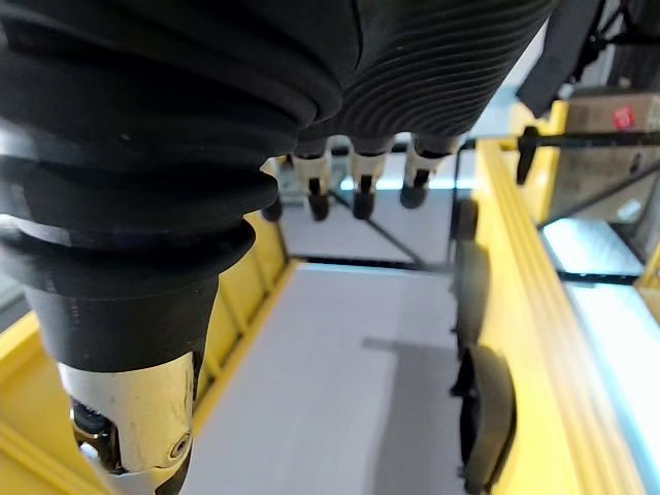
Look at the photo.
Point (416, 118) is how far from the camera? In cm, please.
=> 8.6 centimetres
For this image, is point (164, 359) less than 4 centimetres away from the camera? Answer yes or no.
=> no
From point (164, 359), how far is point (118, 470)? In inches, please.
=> 1.2 inches
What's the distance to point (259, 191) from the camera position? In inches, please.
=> 2.4 inches
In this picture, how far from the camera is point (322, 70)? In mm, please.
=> 53 millimetres
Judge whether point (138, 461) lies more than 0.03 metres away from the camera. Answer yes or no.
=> yes
